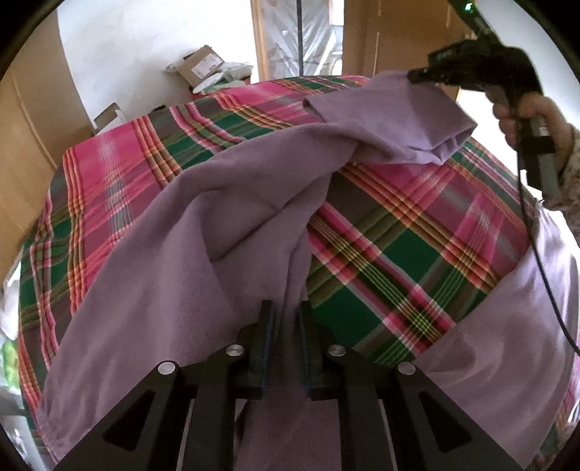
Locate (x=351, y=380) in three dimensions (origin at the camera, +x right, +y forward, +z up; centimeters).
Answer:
(2.1, 6.3, -4.4)

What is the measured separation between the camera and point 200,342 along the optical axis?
0.098 metres

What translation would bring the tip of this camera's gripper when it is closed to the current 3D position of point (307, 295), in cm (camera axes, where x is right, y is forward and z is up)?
(1.2, 0.9, 0.5)

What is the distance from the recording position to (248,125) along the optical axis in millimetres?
259

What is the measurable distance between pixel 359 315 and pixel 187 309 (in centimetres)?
10.0

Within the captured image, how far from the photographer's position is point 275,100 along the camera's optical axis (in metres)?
0.301

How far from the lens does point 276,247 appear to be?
0.457 ft

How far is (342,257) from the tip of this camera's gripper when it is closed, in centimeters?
5.3

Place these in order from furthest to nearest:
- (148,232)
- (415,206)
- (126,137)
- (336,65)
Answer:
1. (336,65)
2. (126,137)
3. (415,206)
4. (148,232)

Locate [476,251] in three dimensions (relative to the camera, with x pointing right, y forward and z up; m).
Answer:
(0.168, 0.147, -0.003)

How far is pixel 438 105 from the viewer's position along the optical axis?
185 mm

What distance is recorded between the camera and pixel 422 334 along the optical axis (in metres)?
0.120

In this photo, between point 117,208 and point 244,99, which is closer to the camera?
point 117,208

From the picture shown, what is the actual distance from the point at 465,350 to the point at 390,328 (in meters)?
0.059

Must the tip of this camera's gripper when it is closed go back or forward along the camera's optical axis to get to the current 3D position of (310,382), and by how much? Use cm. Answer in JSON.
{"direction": "back", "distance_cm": 6.3}

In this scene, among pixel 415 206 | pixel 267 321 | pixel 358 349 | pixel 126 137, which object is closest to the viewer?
pixel 267 321

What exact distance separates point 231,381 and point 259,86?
17.32 inches

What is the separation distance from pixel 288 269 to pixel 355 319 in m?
0.052

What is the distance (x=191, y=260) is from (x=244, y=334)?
5.3 centimetres

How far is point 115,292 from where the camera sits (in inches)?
5.12

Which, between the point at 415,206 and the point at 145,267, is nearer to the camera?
the point at 145,267

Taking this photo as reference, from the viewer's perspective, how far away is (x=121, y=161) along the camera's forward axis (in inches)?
9.40

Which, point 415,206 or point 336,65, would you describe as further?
point 336,65

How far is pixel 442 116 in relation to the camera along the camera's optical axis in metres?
0.185

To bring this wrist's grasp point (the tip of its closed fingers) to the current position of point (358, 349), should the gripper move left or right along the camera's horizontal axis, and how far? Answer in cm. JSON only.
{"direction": "right", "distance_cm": 4.2}

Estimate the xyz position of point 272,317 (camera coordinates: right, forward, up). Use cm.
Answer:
(-0.8, 10.3, -3.2)
